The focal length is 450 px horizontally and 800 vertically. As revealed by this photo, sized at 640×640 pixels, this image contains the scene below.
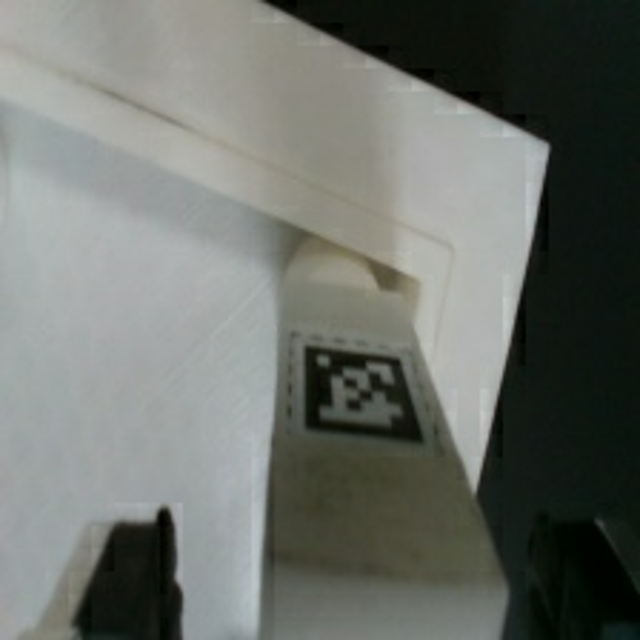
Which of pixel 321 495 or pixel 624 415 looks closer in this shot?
pixel 321 495

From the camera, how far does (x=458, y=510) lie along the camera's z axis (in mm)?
66

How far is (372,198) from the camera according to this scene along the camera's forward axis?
0.114 meters

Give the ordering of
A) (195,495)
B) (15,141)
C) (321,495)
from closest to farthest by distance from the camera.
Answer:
(321,495)
(15,141)
(195,495)

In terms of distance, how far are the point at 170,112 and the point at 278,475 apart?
65mm

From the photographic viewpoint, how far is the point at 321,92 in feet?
0.357

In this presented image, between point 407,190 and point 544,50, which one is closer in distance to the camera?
point 407,190

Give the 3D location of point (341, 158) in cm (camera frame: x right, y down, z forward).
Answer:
(0.4, -2.2, 11.2)

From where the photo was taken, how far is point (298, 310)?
0.104 metres

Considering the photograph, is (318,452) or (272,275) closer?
(318,452)

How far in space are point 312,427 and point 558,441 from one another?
12.4 cm

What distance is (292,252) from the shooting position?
14.1 centimetres

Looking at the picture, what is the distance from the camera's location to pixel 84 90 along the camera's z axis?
106mm

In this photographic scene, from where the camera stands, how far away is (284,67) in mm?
107

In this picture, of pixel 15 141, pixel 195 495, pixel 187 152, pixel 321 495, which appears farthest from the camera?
pixel 195 495

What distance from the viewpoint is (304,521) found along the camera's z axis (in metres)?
0.061

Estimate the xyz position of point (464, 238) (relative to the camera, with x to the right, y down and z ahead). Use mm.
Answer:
(37, -11, 118)

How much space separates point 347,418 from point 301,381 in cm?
1.1

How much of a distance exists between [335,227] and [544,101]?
0.074 meters

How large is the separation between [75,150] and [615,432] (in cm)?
18.8

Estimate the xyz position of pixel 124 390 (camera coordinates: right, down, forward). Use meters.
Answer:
(-0.064, 0.014, 0.146)

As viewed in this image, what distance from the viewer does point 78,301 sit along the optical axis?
0.139 metres

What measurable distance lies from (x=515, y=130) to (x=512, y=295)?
0.025 metres
